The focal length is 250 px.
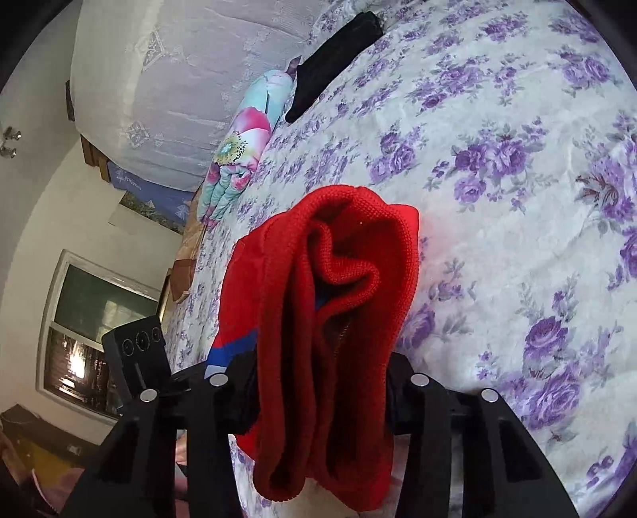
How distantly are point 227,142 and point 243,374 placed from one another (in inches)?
21.69

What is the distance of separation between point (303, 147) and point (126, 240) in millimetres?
1848

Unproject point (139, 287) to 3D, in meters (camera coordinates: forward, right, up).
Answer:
(1.479, -1.350, -0.116)

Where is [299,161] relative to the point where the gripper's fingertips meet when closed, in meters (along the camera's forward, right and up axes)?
(0.132, -0.024, 0.164)

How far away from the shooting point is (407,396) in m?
0.070

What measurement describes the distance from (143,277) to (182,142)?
45.20 inches

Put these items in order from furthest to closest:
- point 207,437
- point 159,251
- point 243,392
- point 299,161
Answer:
point 159,251 > point 299,161 > point 243,392 > point 207,437

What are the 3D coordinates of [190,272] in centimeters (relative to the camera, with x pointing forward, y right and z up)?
(81.2, -47.2, -0.1)

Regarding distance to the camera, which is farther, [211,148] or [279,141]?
[211,148]

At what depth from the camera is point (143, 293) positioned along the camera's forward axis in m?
1.497

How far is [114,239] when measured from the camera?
1.352m

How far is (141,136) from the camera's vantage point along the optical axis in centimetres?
79.0

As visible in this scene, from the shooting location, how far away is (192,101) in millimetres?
669

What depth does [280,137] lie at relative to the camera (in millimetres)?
459

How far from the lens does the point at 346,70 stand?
0.956 feet

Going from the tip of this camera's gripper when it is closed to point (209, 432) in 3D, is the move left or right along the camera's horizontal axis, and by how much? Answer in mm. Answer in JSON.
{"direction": "left", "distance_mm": 29}

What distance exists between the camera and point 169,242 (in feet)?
5.451

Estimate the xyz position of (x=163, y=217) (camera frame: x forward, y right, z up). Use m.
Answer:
(1.580, -1.200, 0.420)

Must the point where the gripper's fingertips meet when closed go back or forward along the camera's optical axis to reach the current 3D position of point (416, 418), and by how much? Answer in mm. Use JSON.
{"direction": "back", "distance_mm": 69}

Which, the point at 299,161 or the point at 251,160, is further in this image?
the point at 251,160

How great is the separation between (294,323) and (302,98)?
0.501 m

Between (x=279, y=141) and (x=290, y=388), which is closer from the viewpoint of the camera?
(x=290, y=388)

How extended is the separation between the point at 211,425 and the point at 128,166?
4.930 ft

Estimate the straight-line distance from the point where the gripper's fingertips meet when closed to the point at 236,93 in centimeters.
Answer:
90.3

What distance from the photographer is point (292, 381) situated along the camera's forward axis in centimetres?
7.3

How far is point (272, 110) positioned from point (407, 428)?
26.28 inches

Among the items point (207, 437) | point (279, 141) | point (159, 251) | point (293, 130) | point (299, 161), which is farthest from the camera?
point (159, 251)
